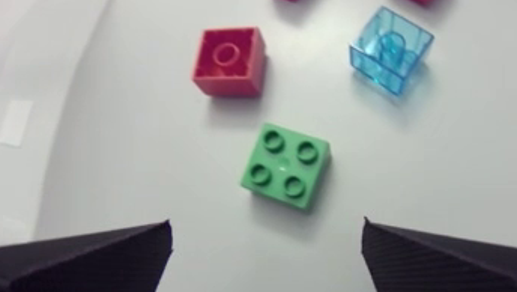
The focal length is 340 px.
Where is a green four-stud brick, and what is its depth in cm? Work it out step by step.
Pixel: (287, 166)
Opposite edges: (252, 152), (321, 178)
Size in pixels = sqrt((321 - 252)^2 + (178 - 152)^2) = 74 px
Physical size ≈ 3.3 cm
Distance from the camera = focal length * physical size / size in pixels = 340 * 3.3 / 74 = 15.2 cm
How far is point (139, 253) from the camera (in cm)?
8.4
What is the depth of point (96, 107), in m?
0.210
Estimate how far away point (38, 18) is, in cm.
27.0
